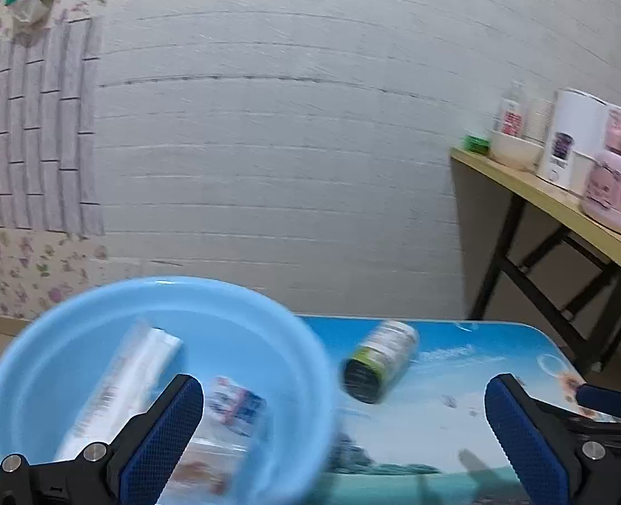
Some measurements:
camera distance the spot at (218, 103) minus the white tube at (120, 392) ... 50 cm
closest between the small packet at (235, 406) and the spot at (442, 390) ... the small packet at (235, 406)
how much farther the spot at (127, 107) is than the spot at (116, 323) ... 43 cm
